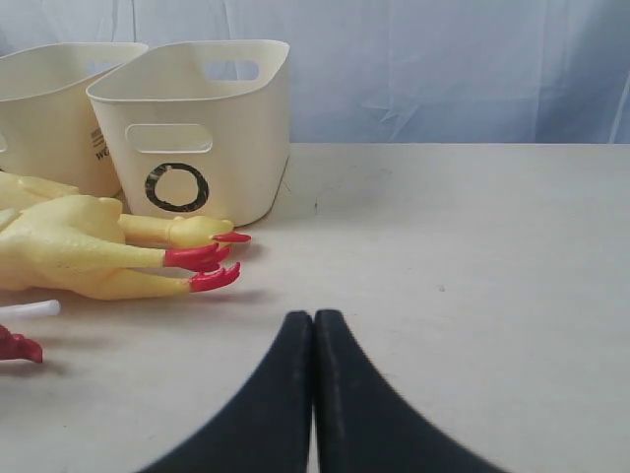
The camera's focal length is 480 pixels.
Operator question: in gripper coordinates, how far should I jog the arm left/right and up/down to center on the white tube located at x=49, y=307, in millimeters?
The alignment correction needed for the white tube located at x=49, y=307 in gripper coordinates is 204 millimeters left and 130 millimeters down.

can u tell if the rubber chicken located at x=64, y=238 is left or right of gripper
Should be left.

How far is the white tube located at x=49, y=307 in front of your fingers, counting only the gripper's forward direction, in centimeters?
23.6 centimeters.

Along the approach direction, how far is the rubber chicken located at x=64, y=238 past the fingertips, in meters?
0.248 meters more.

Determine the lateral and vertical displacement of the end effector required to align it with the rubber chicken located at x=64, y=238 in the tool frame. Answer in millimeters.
It's 188 millimeters left and 77 millimeters down in the gripper's frame.

